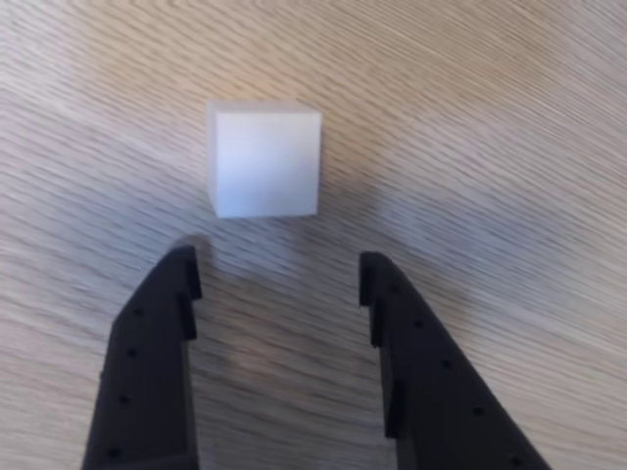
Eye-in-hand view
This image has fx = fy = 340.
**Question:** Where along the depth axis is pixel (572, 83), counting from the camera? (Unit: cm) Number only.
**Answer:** 14.6

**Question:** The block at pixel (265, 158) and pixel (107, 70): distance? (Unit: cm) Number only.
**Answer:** 6.1

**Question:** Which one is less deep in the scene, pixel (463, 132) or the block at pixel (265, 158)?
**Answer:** block at pixel (265, 158)

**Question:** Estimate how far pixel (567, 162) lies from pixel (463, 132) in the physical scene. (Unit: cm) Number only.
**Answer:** 5.5

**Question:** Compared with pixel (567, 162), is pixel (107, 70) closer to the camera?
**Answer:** Yes.

